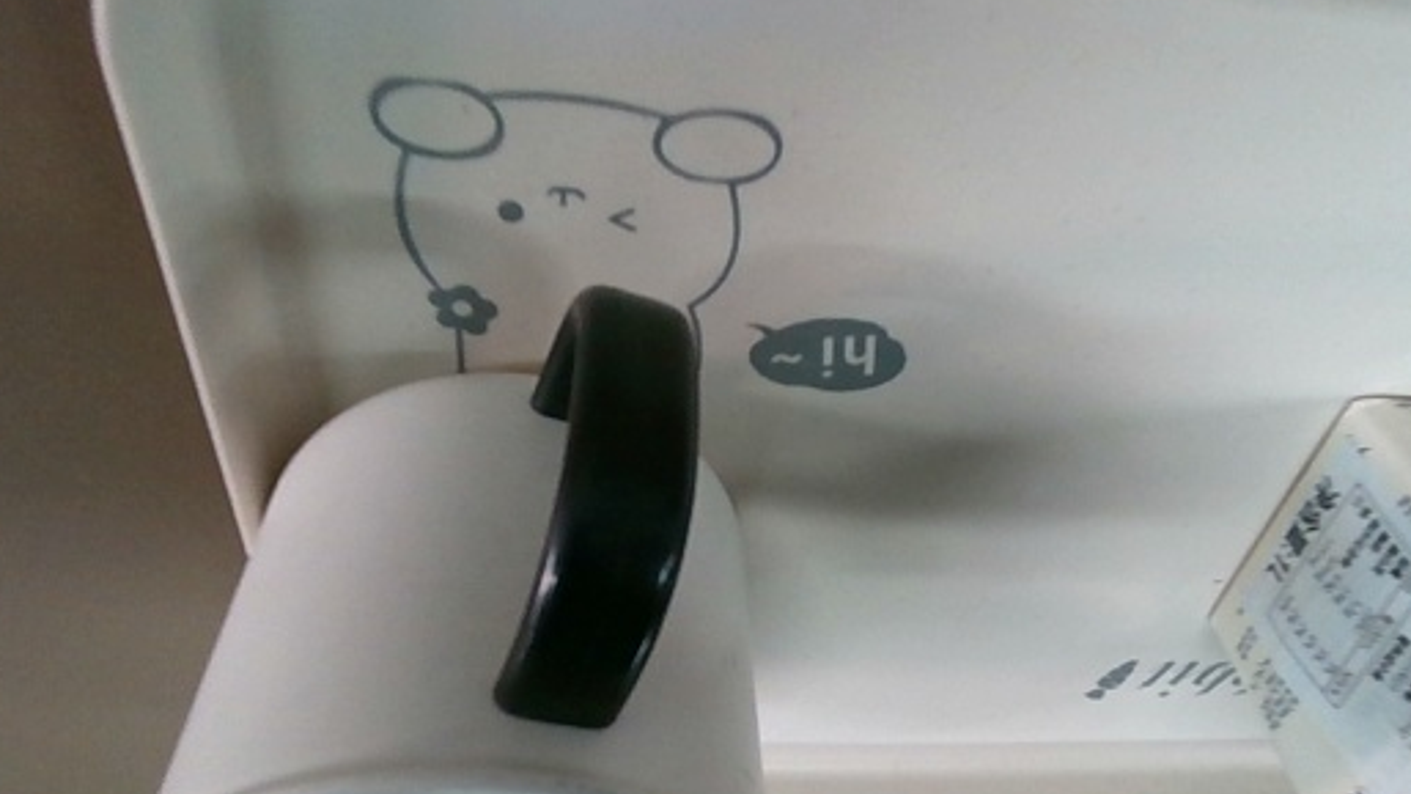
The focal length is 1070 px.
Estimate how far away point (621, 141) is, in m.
0.16
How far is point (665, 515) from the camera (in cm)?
12.3
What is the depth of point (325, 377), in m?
0.18
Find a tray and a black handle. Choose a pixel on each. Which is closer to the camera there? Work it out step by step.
Tray: at (1041, 215), depth ≈ 17.4 cm
Black handle: at (619, 372), depth ≈ 13.1 cm
Comparison: 13.1 < 17.4
Closer to the camera: black handle
